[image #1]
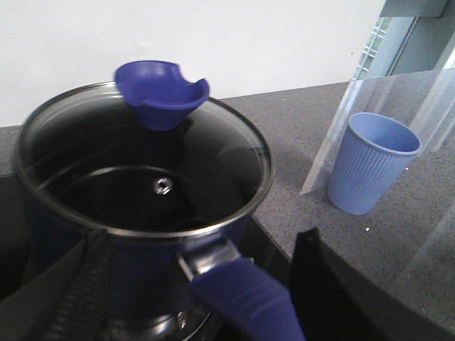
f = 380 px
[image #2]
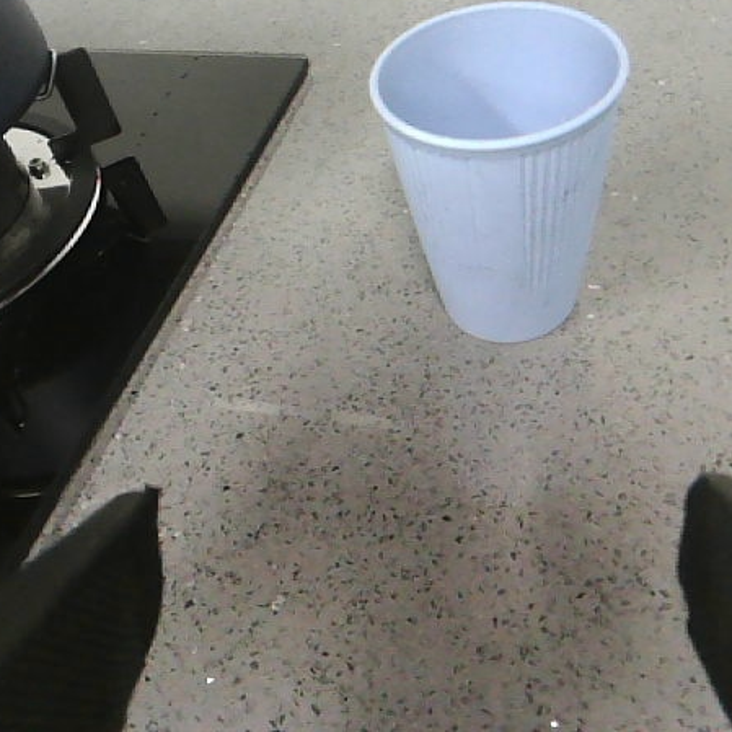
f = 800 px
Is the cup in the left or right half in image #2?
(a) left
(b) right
b
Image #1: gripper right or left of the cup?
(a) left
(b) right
a
